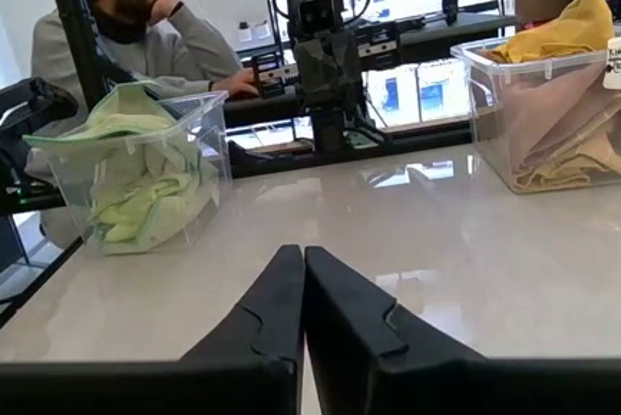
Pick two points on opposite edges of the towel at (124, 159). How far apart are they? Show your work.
Actual span ~ 17.3 cm
Endpoints: (92, 110), (174, 234)
Apparent span = sqrt((174 - 92)**2 + (234 - 110)**2) = 149 px
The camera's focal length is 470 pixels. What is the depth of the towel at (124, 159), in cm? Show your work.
Distance from the camera = focal length * actual span / apparent span = 470 * 17.3 / 149 = 54.6 cm
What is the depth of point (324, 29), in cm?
58.4
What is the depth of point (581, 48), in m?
0.516
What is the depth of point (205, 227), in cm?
61.2
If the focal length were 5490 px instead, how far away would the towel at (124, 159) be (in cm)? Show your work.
Distance from the camera = focal length * actual span / apparent span = 5490 * 17.3 / 149 = 637.4 cm
